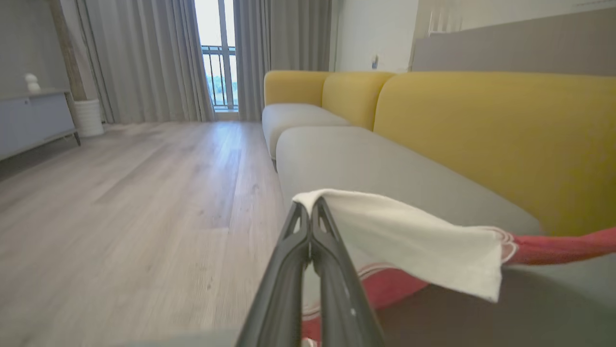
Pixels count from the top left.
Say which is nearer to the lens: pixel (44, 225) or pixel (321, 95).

pixel (44, 225)

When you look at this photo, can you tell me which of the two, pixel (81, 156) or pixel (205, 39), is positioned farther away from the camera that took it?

pixel (205, 39)

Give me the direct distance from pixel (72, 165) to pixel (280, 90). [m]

1.83

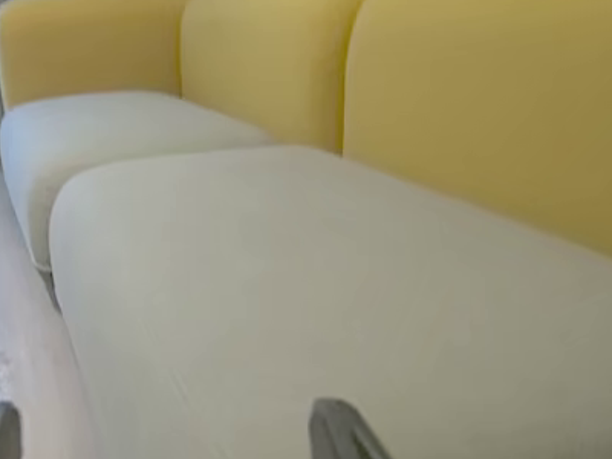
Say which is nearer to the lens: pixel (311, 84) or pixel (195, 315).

pixel (195, 315)

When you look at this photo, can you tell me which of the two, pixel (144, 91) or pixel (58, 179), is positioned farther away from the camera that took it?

pixel (144, 91)

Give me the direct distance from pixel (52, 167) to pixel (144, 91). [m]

1.11

